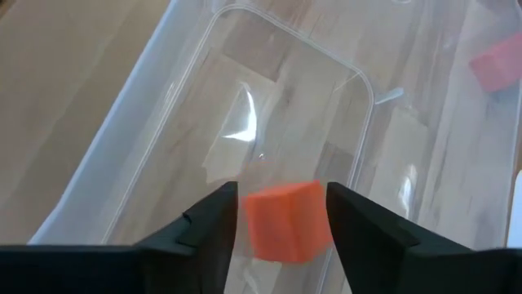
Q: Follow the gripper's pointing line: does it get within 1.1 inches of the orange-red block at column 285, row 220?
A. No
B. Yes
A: B
